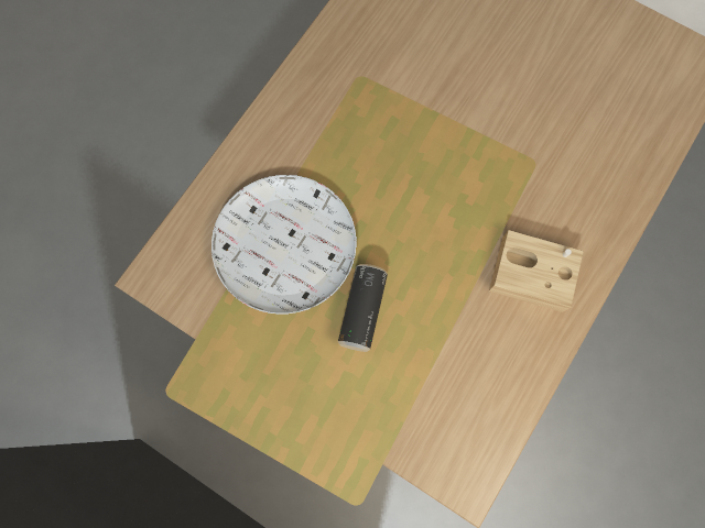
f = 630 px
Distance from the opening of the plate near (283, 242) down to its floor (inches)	0.8
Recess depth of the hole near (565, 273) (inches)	0.6
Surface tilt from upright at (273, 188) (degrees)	63
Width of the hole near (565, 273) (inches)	0.9
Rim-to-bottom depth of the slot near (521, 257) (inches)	1.2
